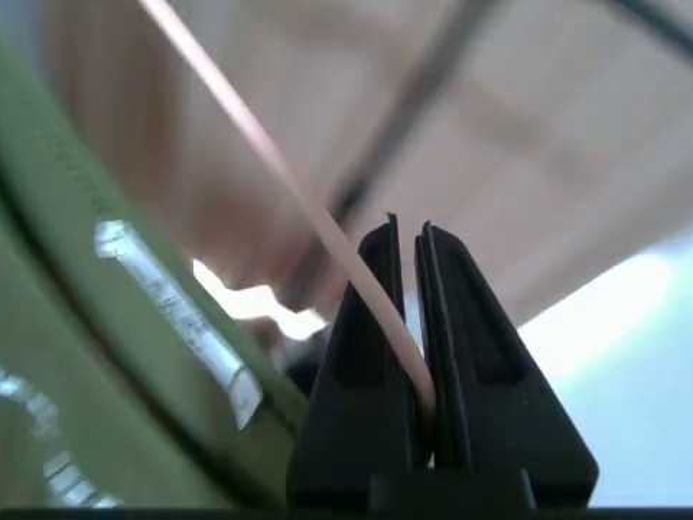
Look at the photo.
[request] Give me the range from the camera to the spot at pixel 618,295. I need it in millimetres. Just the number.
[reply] 1020
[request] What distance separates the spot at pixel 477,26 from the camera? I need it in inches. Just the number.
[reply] 27.5
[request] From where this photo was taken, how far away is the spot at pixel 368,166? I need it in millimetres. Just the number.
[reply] 945
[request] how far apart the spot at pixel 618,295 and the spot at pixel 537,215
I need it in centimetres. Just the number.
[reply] 25.9
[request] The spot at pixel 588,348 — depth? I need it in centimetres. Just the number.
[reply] 103.3
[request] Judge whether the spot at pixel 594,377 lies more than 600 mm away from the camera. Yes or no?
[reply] Yes.
